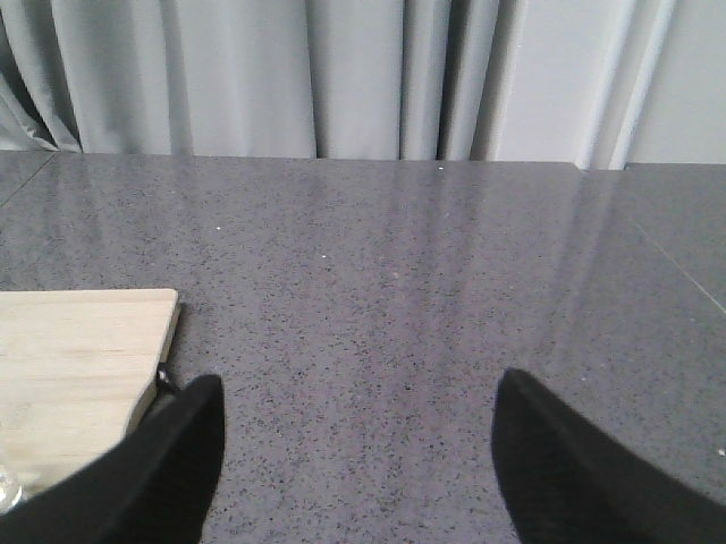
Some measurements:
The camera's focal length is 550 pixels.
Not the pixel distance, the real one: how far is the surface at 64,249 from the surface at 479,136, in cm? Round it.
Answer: 52
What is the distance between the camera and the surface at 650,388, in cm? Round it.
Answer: 40
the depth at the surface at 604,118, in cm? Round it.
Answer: 73
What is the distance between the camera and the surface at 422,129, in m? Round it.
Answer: 0.73
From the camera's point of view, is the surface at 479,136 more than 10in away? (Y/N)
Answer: Y
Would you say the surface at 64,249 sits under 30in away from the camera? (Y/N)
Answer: Y
